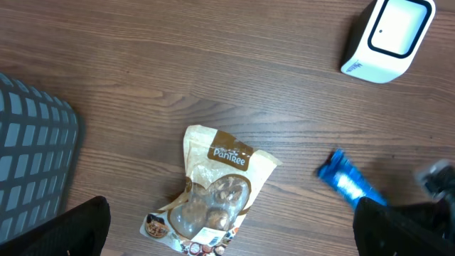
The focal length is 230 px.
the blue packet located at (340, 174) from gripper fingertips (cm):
35.1
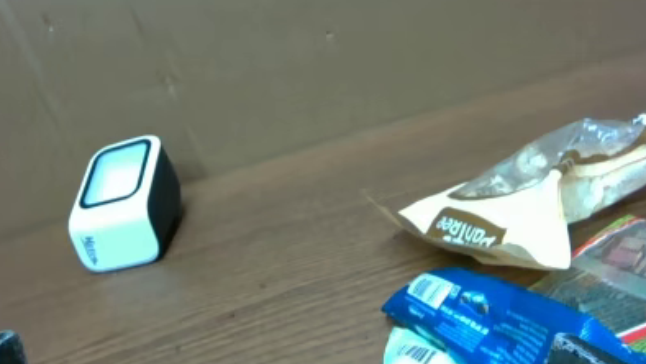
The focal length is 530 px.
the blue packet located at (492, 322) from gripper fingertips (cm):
19.3
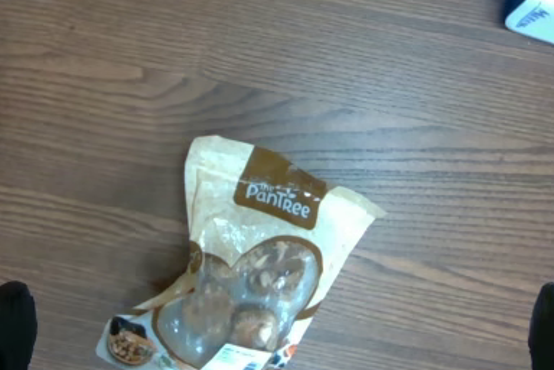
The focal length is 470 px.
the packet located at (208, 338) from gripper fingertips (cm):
27.0
